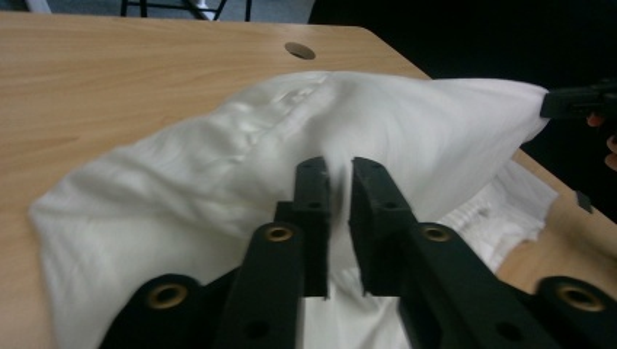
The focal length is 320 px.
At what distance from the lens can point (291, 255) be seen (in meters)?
0.064

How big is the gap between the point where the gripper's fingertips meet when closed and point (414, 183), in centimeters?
7.9

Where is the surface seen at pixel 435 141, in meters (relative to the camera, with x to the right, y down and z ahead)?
(0.073, -0.019, 0.180)

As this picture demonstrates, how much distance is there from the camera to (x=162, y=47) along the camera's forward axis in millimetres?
368

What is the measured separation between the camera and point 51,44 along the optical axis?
30.7 cm

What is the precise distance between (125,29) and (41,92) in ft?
0.477

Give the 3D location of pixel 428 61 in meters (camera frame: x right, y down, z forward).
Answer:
(0.464, -0.438, 1.219)

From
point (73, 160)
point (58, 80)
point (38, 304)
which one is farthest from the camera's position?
point (58, 80)

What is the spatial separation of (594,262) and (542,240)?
67mm

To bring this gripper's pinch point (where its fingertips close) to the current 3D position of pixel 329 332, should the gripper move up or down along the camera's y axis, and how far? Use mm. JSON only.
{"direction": "down", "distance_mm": 93}

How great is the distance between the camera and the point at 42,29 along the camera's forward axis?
319mm

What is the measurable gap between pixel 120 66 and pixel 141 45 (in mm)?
51

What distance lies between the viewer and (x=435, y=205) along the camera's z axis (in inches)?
9.14

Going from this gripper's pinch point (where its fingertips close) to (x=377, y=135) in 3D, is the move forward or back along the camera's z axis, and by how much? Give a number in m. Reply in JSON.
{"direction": "forward", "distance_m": 0.035}

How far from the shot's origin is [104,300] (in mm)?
176

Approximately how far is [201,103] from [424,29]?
1163 millimetres

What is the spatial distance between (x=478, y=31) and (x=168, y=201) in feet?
3.962

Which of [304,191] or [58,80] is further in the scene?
[58,80]

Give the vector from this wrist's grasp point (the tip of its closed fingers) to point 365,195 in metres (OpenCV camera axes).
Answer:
(0.006, -0.002, -0.027)

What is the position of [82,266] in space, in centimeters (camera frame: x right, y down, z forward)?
(-13.3, 5.4, 18.4)

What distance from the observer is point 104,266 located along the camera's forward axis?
0.611 ft

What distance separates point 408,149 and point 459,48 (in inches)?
45.78

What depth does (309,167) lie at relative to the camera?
104 mm

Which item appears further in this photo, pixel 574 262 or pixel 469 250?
pixel 574 262

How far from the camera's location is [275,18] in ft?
7.141

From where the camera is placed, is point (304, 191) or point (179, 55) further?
point (179, 55)

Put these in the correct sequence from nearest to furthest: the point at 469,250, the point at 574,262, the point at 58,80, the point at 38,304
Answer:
the point at 469,250 → the point at 38,304 → the point at 58,80 → the point at 574,262
